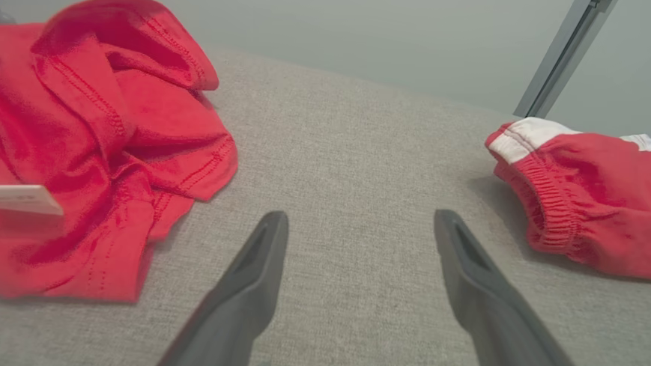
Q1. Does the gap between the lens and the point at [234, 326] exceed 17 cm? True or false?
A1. false

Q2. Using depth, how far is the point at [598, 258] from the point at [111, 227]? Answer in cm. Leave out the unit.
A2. 25.7

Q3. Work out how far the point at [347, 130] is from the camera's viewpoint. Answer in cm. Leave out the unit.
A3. 29.6

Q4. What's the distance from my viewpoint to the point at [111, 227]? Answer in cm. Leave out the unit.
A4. 17.5

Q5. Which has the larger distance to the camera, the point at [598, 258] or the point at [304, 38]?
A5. point at [304, 38]

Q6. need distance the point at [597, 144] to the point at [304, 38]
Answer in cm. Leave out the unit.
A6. 53.7

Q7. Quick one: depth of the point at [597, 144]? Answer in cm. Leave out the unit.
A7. 21.8

